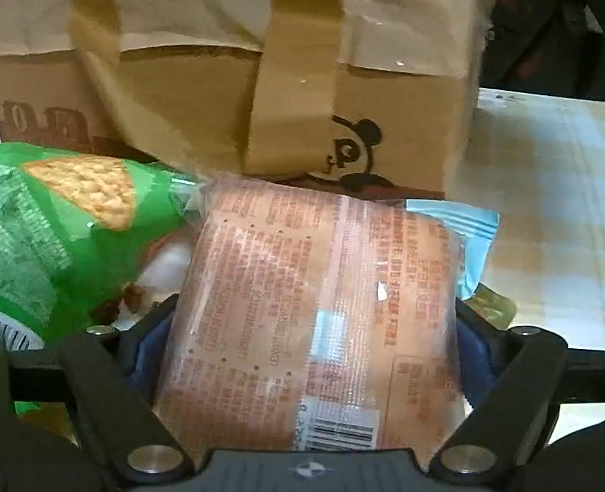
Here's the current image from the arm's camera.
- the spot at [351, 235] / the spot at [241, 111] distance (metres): 0.113
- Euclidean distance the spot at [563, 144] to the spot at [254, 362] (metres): 0.295
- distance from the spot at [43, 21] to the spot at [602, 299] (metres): 0.299
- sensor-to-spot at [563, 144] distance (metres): 0.322
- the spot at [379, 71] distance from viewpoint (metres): 0.190
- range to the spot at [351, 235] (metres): 0.131
